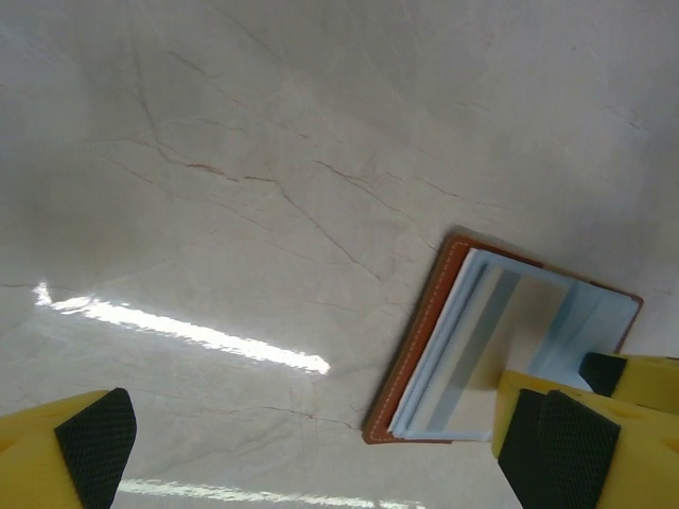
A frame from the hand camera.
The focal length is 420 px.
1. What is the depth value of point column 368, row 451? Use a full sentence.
Measured from the camera, point column 368, row 451 is 0.202 metres away.
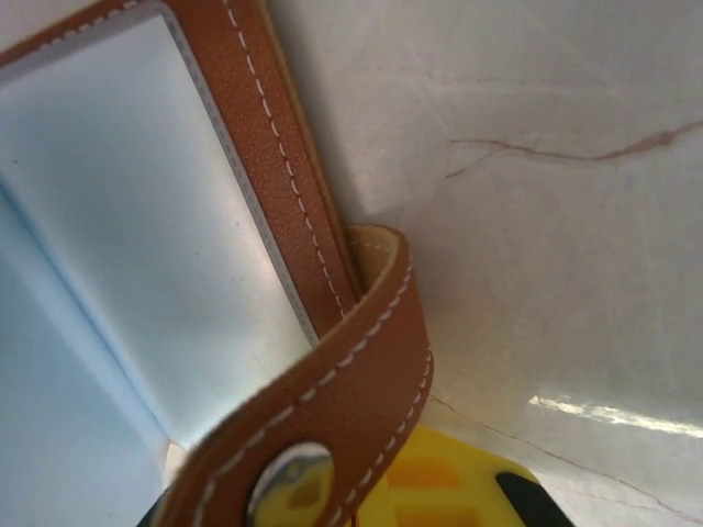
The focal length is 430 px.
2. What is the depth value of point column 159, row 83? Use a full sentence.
Measured from the camera, point column 159, row 83 is 0.061 metres away.
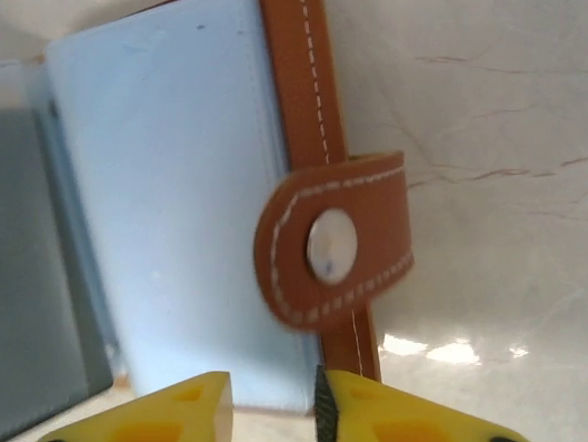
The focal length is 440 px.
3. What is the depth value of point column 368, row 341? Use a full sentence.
Measured from the camera, point column 368, row 341 is 0.098 metres away.
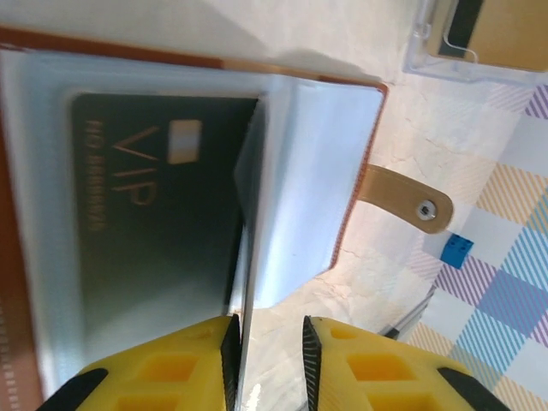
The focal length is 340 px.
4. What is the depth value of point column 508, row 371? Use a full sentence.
Measured from the camera, point column 508, row 371 is 0.607 metres away.
